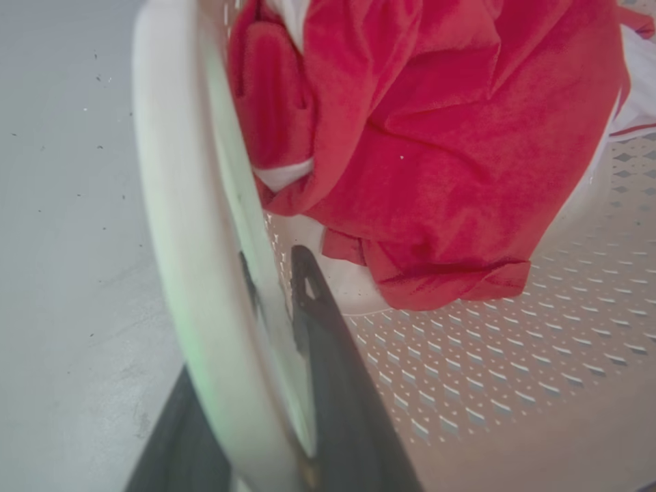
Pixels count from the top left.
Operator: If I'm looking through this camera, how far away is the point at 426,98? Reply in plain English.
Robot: 18 centimeters from the camera.
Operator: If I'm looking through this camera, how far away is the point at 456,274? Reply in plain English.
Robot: 23 centimeters from the camera.
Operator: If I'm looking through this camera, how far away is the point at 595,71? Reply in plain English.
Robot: 19 centimeters from the camera.
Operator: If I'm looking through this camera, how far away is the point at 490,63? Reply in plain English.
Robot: 17 centimeters from the camera.
